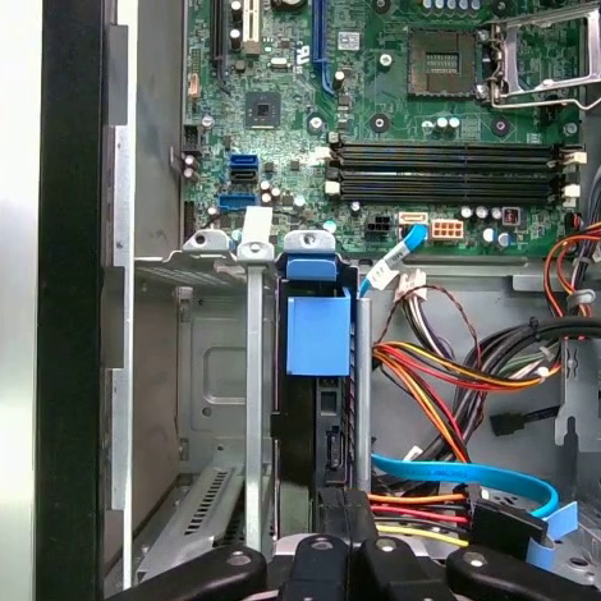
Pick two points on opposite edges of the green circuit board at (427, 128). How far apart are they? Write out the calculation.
Physical span: about 23.9 cm
Opposite edges: (187, 128), (577, 128)
Span in pixels = 577 - 187 = 390 px
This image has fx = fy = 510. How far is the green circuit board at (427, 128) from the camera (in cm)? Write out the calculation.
Depth = focal length * physical span / span in pixels = 510 * 23.9 / 390 = 31.3 cm
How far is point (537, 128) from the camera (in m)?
0.312
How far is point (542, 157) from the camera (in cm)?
30.5
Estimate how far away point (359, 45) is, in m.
0.312
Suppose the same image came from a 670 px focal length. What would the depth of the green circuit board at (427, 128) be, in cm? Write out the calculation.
Depth = focal length * physical span / span in pixels = 670 * 23.9 / 390 = 41.1 cm
